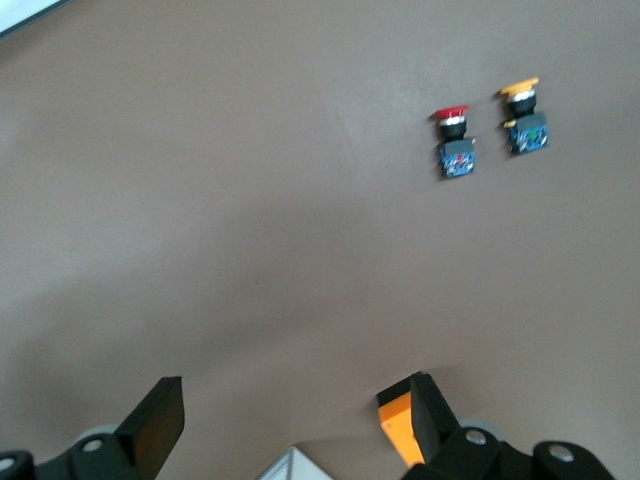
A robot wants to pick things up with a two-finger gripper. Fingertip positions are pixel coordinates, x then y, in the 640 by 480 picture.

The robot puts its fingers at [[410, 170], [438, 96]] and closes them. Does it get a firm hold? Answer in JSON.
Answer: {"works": false, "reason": "slips"}

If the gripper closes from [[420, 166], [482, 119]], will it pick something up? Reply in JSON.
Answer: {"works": true}

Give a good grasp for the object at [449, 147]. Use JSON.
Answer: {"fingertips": [[429, 145], [477, 139]]}

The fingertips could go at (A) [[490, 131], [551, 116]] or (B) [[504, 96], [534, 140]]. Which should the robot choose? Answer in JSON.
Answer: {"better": "A", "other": "too_narrow"}

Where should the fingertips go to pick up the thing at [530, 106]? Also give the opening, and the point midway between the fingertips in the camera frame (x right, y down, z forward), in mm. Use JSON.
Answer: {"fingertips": [[499, 85], [539, 150]], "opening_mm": 90, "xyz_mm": [230, -144, 448]}

